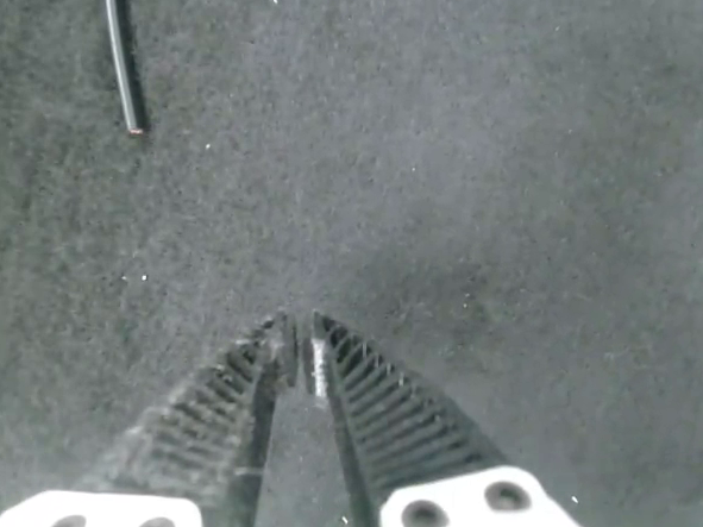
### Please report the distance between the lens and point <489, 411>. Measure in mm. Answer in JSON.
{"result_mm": 172}

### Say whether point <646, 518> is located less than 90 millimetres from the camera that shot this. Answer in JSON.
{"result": false}

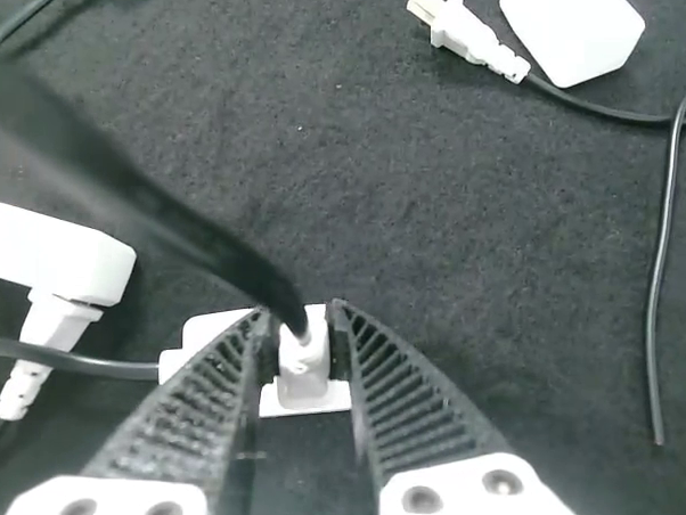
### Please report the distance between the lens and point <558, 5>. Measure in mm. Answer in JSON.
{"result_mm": 183}

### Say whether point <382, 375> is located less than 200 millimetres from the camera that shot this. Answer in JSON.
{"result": true}

